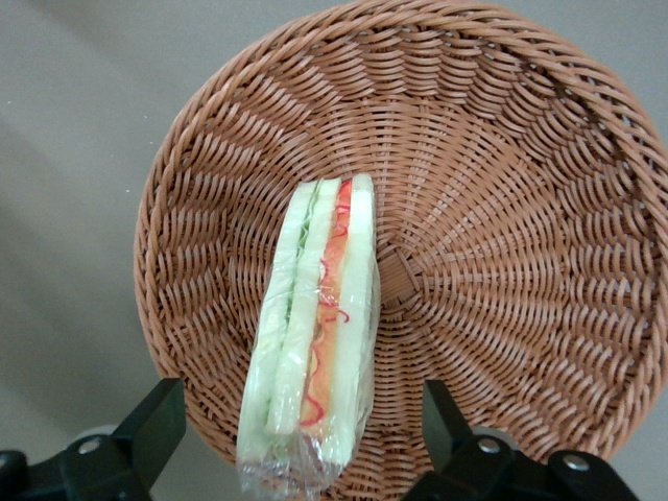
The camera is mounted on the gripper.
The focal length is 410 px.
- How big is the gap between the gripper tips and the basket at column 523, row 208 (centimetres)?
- Estimated at 16.4 cm.
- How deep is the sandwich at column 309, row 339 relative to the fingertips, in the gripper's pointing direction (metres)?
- I'd say 0.017 m.
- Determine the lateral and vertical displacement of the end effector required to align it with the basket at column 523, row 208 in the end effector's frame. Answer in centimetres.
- Go 12.3 cm to the right and 6.7 cm up.
